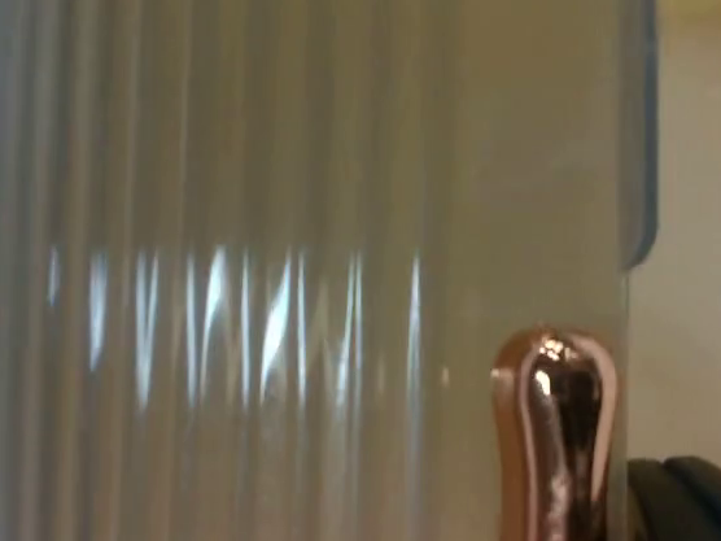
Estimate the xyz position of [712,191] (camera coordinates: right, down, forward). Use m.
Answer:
(0.129, -0.029, 0.298)

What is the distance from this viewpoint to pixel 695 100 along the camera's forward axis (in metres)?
0.31

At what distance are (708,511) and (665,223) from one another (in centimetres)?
22.8

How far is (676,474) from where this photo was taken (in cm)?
11.2

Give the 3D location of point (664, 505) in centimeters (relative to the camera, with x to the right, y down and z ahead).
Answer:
(3.8, 3.0, 10.1)

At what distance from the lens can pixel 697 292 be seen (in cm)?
29.8

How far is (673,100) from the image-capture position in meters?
0.31

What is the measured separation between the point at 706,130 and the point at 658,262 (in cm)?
5.2

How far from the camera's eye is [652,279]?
1.025 feet

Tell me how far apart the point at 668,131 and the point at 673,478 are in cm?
23.3

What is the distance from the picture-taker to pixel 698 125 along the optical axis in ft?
1.00

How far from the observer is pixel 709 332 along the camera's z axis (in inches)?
11.56

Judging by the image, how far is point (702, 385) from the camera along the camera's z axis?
11.57 inches
